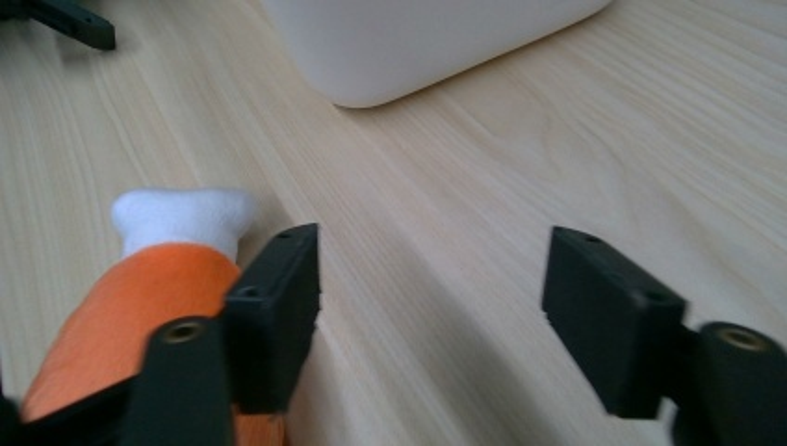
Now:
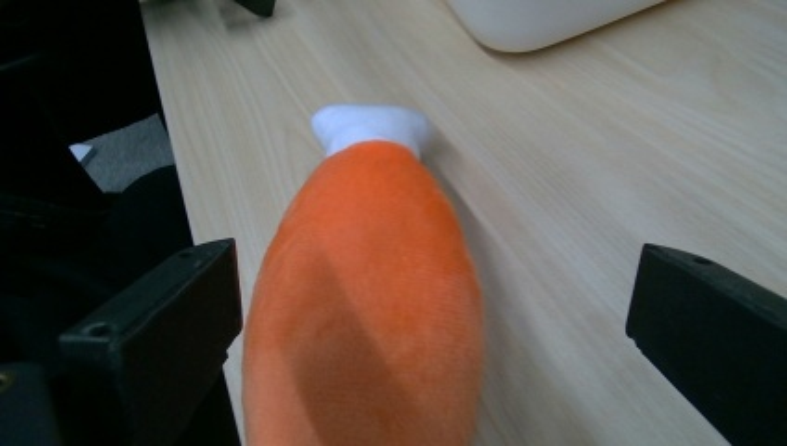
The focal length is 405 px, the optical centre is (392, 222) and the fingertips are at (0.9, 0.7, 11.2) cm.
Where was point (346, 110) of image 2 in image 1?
[146, 199]
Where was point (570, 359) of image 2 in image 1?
out of view
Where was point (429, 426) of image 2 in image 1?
out of view
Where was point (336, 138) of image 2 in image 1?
[131, 236]
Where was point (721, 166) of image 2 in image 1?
[542, 242]
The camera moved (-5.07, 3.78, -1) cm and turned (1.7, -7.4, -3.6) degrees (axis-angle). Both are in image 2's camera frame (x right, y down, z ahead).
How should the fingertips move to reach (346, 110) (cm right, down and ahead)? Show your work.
Same point in image 1: (146, 199)
Lens distortion: small
Corrected for the turn = (146, 199) rotated by (-1.7, 7.4, 3.6) degrees = (214, 199)
Disparity in x = 214 - 346 = -132 px
Pixels from centre = 214 - 392 = -178 px
Depth = (focal length · move right - pixels from centre · move ahead) / disparity = (405 · (-5.07) - (-178) · (-1)) / (-132) = (-2053.35 - 178) / (-132) = -2231.35 / (-132) = 16.9 cm
Right of the camera = (x - centre x) · depth / focal length = (346 - 392) · 16.9 / 405 = -1.9 cm
Down from the camera = (y - centre y) · depth / focal length = (110 - 222) · 16.9 / 405 = -4.7 cm
Offset = (right, down, depth) - fingertips = (-1.9, -4.7, 16.9) - (0.9, 0.7, 11.2) = (-2.8, -5.4, 5.7) cm
Is that point where the fingertips would close? no
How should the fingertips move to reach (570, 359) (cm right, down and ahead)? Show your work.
Same point in image 1: out of view, so can't triangulate
Depth ≈ 13.4 cm
Right of the camera = (x - centre x) · depth / focal length = (570 - 392) · 13.4 / 405 = 5.9 cm
Down from the camera = (y - centre y) · depth / focal length = (359 - 222) · 13.4 / 405 = 4.5 cm
Offset = (right, down, depth) - fingertips = (5.9, 4.5, 13.4) - (0.9, 0.7, 11.2) = (5.0, 3.8, 2.2) cm
Is that point where the fingertips would close? no
